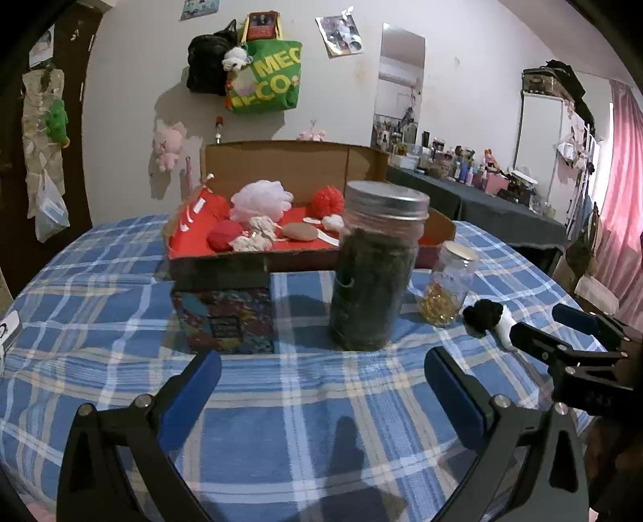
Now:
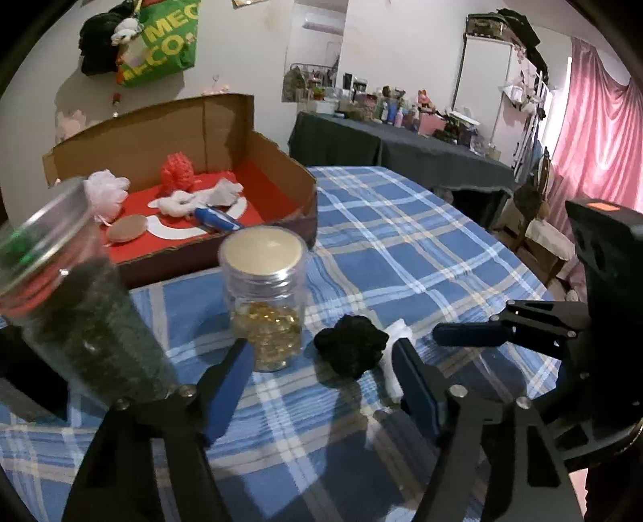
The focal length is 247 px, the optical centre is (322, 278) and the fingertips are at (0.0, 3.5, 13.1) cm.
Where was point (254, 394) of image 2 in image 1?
[437, 336]
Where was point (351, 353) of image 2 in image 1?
[488, 313]
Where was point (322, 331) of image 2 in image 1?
[467, 307]
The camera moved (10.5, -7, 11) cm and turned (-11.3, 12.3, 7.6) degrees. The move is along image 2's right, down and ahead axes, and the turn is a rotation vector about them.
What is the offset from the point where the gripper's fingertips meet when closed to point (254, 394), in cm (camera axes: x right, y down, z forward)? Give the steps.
Same point in image 1: (437, 336)
Lens distortion: too large to triangulate
Estimated depth ≈ 13.0 cm
Right of the camera ≈ -4.0 cm
Down from the camera ≈ 6.8 cm
From the fingertips = (right, down, depth) − fingertips = (-4.0, 6.8, 13.0) − (0.0, 3.5, 13.1) = (-4.0, 3.3, -0.1) cm
If I closed now, would that point be between the fingertips? no
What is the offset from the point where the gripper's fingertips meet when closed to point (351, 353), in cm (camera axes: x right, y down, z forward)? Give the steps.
Same point in image 1: (488, 313)
Lens distortion: noticeable, but triangulation still works here
With the camera's turn undone = (488, 313) rotated by (11.3, -12.3, -7.6) degrees = (420, 246)
Disparity in y = 246 − 353 = -107 px
Pixels from centre = 246 − 278 = -32 px
Depth = (focal length × move down − pixels from centre × move ahead) ÷ disparity = (247 × (-7) − (-32) × 11) ÷ (-107) = (-1729 − (-352)) ÷ (-107) = -1377 ÷ (-107) = 12.9 cm
Right of the camera ≈ 1.6 cm
Down from the camera ≈ 4.1 cm
From the fingertips = (right, down, depth) − fingertips = (1.6, 4.1, 12.9) − (0.0, 3.5, 13.1) = (1.6, 0.6, -0.2) cm
If I closed now, would that point be between the fingertips? yes
